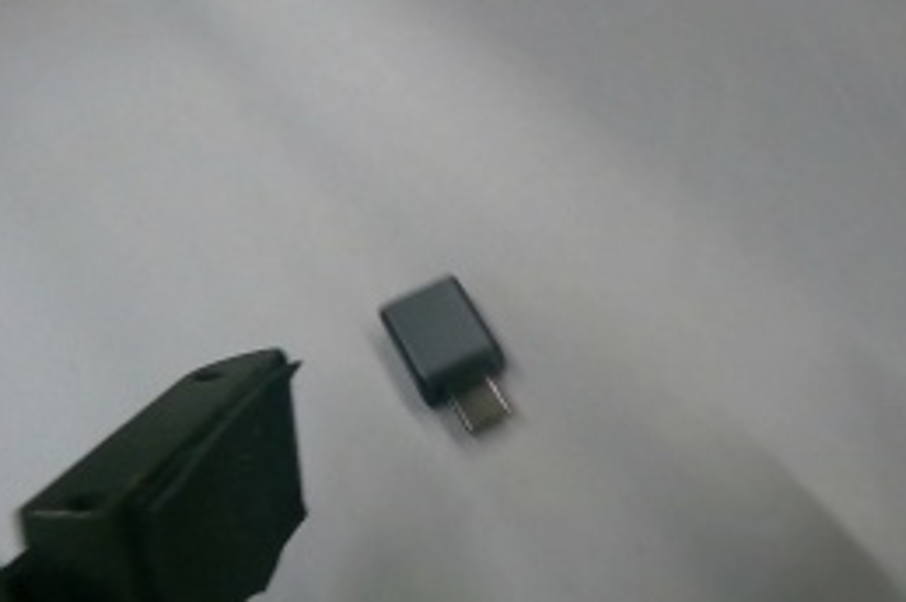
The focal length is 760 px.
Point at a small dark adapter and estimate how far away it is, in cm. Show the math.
Location: (442, 337)
Opposite edges: (418, 291), (489, 424)
Size in the image = √((489 - 418)² + (424 - 291)²) = 151 px
Physical size ≈ 2.6 cm
Depth = focal length × physical size / size in the image = 760 × 2.6 / 151 = 13.1 cm
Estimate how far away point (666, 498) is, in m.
0.115
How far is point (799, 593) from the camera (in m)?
0.107
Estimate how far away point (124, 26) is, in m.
0.175
